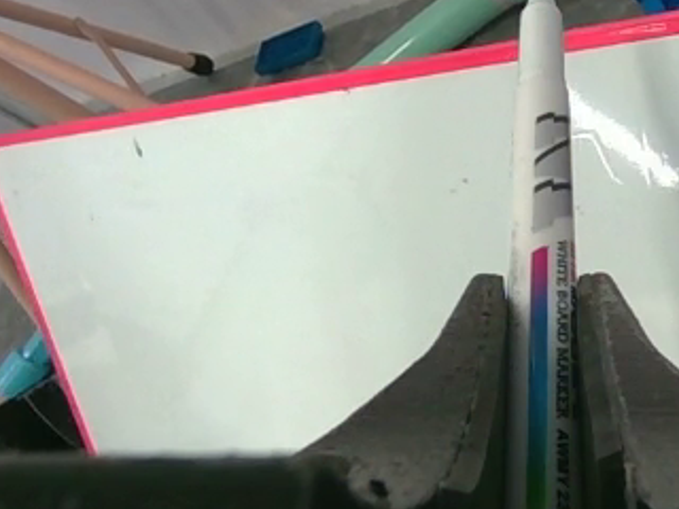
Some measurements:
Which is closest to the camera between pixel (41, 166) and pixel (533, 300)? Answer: pixel (533, 300)
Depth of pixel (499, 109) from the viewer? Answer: 26.6 centimetres
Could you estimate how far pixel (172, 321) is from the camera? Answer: 43.0 centimetres
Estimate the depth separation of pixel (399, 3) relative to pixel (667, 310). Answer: 48.1 centimetres
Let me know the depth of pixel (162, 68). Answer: 93.7 centimetres
